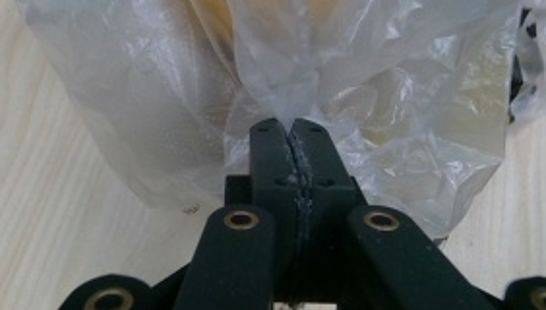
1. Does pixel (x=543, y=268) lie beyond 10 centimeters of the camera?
yes
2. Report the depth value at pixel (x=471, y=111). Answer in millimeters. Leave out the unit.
181
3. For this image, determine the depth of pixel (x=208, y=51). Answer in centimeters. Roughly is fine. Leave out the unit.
15
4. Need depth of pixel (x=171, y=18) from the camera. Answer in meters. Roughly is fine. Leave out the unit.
0.15
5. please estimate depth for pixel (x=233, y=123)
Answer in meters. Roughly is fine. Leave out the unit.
0.15
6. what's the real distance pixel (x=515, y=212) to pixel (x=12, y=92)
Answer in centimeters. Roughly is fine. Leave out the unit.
29
